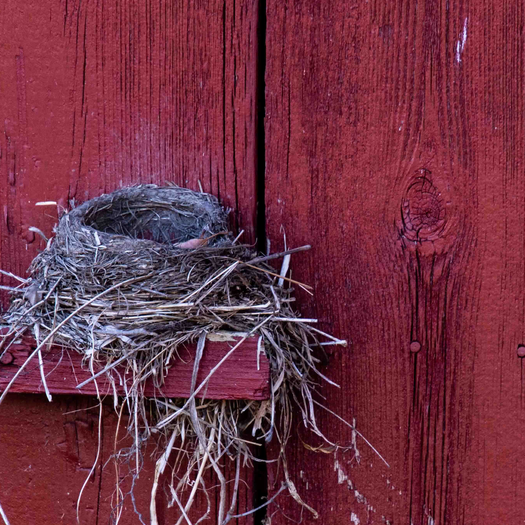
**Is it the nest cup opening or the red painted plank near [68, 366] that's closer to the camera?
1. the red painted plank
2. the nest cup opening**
1. the red painted plank

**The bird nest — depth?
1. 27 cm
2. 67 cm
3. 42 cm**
3. 42 cm

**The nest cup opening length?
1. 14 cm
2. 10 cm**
2. 10 cm

